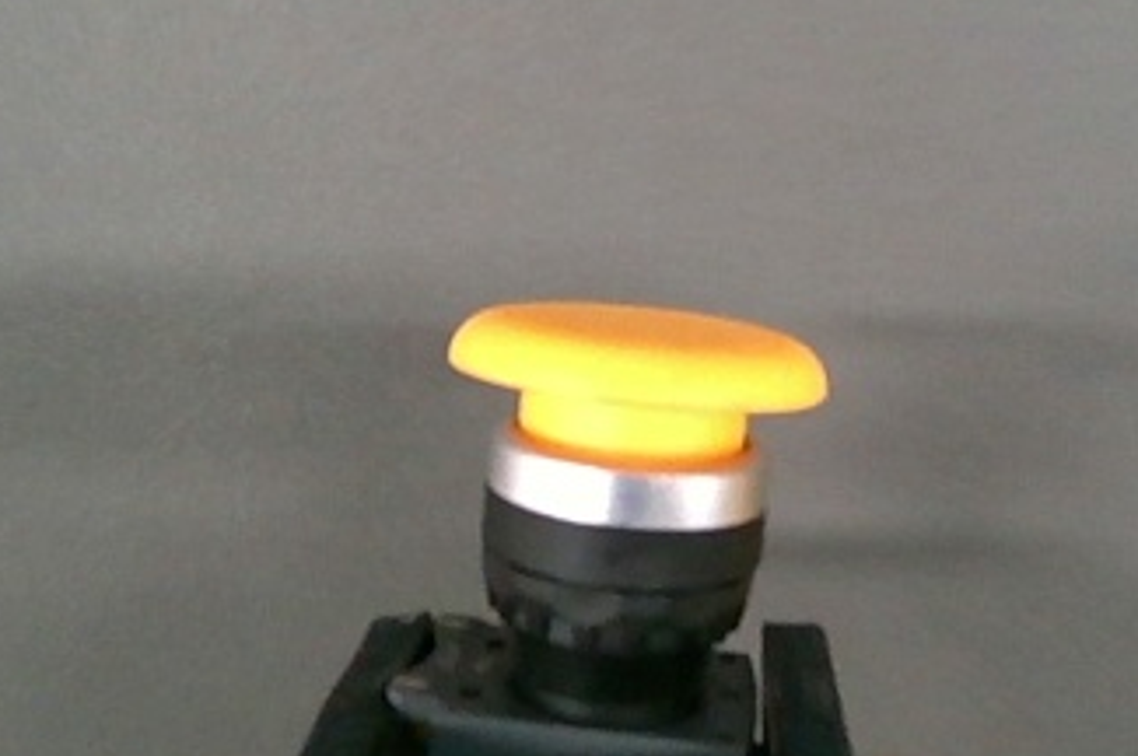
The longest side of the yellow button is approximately four centimetres.
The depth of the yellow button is thirteen centimetres.
